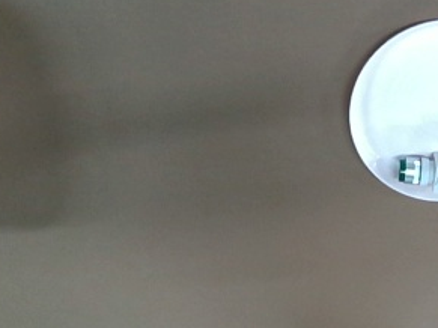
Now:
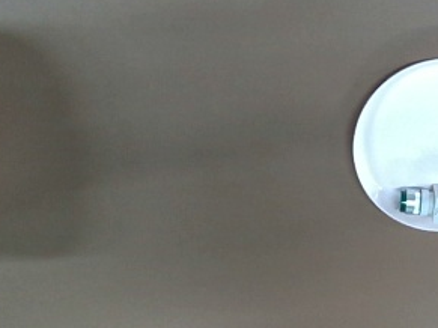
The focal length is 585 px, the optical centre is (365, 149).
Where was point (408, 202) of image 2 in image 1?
[407, 171]
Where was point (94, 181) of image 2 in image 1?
[77, 149]
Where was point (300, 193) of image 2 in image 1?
[294, 161]
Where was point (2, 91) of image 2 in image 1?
out of view
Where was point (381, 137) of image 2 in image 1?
[379, 103]
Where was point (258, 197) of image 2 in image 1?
[250, 166]
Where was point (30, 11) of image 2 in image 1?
out of view
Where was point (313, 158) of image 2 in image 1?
[308, 125]
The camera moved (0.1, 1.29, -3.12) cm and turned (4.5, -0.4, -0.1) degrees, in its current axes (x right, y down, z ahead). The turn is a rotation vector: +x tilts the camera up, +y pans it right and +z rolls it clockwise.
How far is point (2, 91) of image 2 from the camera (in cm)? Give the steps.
In image 1: out of view, so can't triangulate
Estimated depth ≈ 58.7 cm
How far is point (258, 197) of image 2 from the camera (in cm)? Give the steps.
In image 1: (250, 166)
Lens distortion: small
Corrected for the turn = (250, 166) rotated by (-4.5, 0.4, 0.1) degrees = (254, 212)
Shift in y = 212 - 197 = 15 px
Pixels from centre = 212 - 149 = 63 px
Depth = (focal length × move down - pixels from centre × move ahead) / shift = (585 × 1.29 - 63 × (-3.12)) / 15 = (754.65 - (-196.56)) / 15 = 951.21 / 15 = 63.4 cm
